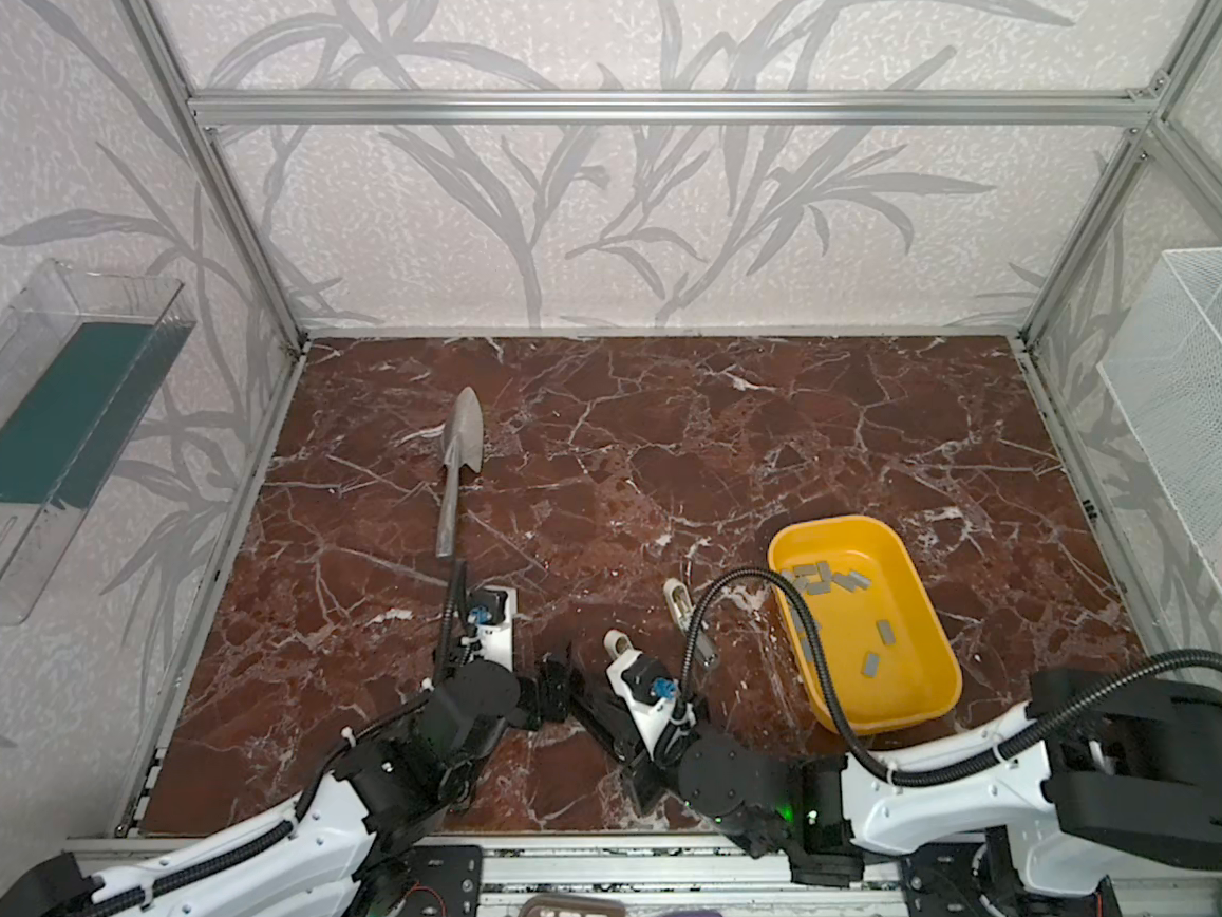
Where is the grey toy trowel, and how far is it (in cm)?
(465, 450), 107.2 cm
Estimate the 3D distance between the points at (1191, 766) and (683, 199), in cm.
84.9
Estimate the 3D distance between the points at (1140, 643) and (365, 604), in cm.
93.2
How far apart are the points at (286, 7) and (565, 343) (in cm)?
57.4
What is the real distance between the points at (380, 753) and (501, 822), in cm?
22.0
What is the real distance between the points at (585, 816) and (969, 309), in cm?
94.9
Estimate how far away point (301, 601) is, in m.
0.954
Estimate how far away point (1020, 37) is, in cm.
92.6
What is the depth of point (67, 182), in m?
0.789
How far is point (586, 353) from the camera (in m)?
1.220
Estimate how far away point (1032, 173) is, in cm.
107.3
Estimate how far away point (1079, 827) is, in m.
0.435
